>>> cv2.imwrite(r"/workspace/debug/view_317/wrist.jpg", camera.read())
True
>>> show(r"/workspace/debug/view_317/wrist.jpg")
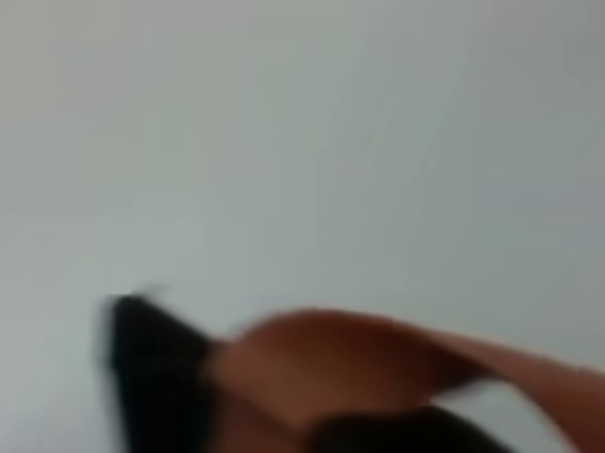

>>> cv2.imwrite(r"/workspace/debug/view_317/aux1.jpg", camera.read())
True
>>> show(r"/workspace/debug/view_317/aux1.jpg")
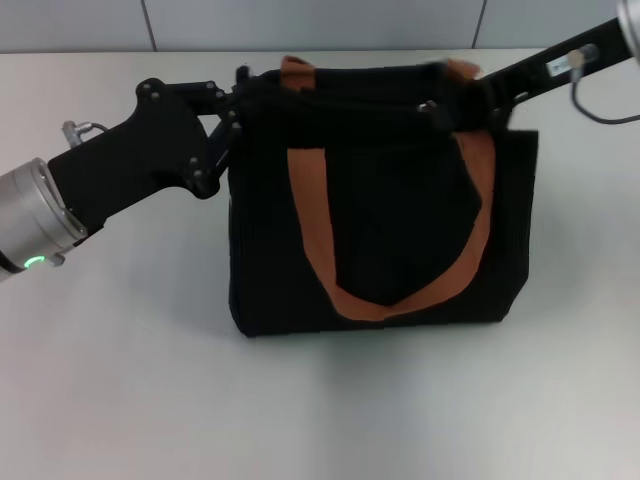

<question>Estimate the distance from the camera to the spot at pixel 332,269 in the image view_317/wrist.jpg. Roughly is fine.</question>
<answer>54 centimeters</answer>
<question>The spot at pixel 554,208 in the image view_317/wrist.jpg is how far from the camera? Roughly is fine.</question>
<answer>51 centimeters</answer>
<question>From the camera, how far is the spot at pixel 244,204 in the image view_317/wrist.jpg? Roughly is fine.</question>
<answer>59 centimeters</answer>
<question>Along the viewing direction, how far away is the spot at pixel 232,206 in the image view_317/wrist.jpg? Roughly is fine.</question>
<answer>59 centimeters</answer>
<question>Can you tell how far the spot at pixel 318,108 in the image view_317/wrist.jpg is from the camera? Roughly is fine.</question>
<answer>61 centimeters</answer>
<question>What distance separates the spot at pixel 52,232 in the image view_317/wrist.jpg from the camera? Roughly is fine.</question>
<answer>64 centimeters</answer>
